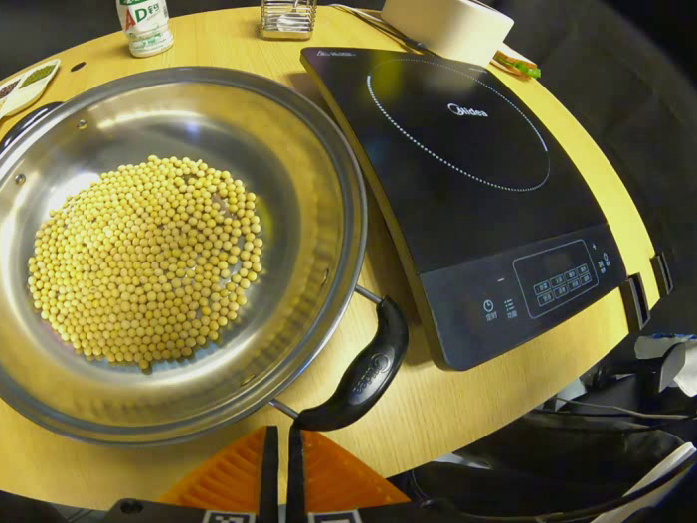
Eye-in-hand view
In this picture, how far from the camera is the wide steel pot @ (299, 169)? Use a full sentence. The distance between the camera and the wide steel pot @ (299, 169) comes out to 19.8 cm.
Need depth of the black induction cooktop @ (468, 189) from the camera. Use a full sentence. From the viewpoint of this photo, the black induction cooktop @ (468, 189) is 22.5 cm away.
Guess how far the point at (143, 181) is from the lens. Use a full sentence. From the viewpoint of this photo, the point at (143, 181) is 19.7 cm away.
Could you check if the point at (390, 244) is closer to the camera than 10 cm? no
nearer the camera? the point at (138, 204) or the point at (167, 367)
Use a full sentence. Of the two, the point at (138, 204) and the point at (167, 367), the one nearest the camera is the point at (167, 367).
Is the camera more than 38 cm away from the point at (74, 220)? no
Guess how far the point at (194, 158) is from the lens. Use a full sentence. The range from the camera to the point at (194, 158) is 21.5 cm.
